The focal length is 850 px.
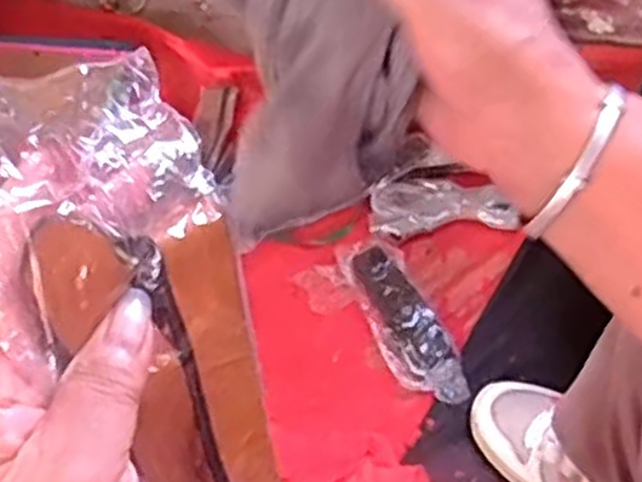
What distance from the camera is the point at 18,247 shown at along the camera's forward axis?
238 mm

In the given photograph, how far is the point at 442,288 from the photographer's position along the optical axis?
90.7 cm

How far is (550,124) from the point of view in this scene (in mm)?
302

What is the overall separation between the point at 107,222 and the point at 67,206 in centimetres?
1.5

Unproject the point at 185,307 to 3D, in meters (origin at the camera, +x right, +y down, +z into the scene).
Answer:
(-0.044, 0.022, 0.282)

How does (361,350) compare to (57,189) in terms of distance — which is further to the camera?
(361,350)

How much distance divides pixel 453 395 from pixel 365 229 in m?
0.21

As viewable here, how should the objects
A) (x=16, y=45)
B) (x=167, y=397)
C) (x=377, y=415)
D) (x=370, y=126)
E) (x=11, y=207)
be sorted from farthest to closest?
(x=16, y=45), (x=377, y=415), (x=370, y=126), (x=167, y=397), (x=11, y=207)

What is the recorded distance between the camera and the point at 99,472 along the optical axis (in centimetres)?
23.6

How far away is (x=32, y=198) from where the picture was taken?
23.7 cm

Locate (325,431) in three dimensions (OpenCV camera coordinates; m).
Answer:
(0.004, 0.185, 0.845)

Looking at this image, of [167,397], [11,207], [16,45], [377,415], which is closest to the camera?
[11,207]

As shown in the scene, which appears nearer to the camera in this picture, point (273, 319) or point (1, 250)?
point (1, 250)

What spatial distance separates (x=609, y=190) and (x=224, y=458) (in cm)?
16.9

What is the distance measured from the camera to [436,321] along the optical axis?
883 mm

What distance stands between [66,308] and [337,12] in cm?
14.0

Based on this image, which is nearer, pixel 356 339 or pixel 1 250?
pixel 1 250

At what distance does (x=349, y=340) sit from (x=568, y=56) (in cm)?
63.8

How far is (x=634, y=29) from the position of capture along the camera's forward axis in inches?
41.88

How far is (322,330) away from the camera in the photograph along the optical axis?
927 mm

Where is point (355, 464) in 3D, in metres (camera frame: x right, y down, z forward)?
(0.033, 0.210, 0.820)

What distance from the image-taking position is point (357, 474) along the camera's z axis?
2.676 feet

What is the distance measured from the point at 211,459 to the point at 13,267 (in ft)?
0.37
